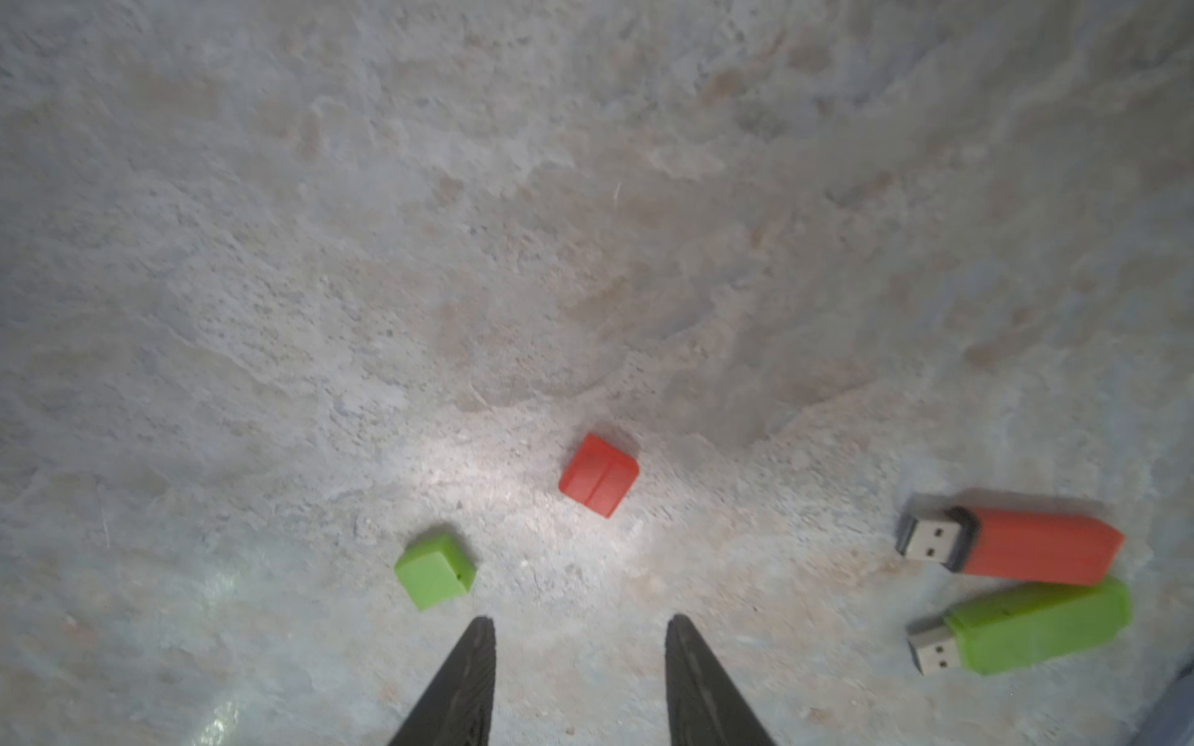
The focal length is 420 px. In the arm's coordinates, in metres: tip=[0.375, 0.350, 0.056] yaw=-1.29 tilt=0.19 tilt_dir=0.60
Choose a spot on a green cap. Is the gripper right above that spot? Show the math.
Green cap: pixel (433, 573)
Spot straight below the gripper: (589, 536)
Gap right in the picture ≈ -0.046 m
Gap up in the picture ≈ -0.009 m
Picture right, in the arm's axes = (cos(yaw), sin(yaw)) = (cos(-1.29), sin(-1.29)) = (0.277, -0.961)
Picture up, in the arm's axes = (-sin(yaw), cos(yaw)) = (0.961, 0.277)
Move = gap right · picture right + gap up · picture up = -0.046 · (0.277, -0.961) + (-0.009) · (0.961, 0.277) = (-0.021, 0.042) m
Target = tip + move = (0.375, 0.350) + (-0.021, 0.042) = (0.354, 0.392) m
Length of the move = √((-0.021)² + 0.042²) = 0.047 m
Lined up (within 0.02 m)? 0.047 ≥ 0.02, so no
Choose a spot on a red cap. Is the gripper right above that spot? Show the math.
Red cap: pixel (598, 474)
Spot straight below the gripper: (589, 536)
Gap right in the picture ≈ 0.003 m
Gap up in the picture ≈ 0.024 m
Picture right, in the arm's axes = (cos(yaw), sin(yaw)) = (cos(-1.29), sin(-1.29)) = (0.277, -0.961)
Picture up, in the arm's axes = (-sin(yaw), cos(yaw)) = (0.961, 0.277)
Move = gap right · picture right + gap up · picture up = 0.003 · (0.277, -0.961) + 0.024 · (0.961, 0.277) = (0.024, 0.004) m
Target = tip + move = (0.375, 0.350) + (0.024, 0.004) = (0.399, 0.354) m
Length of the move = √(0.024² + 0.004²) = 0.024 m
Lined up (within 0.02 m)? 0.024 ≥ 0.02, so no
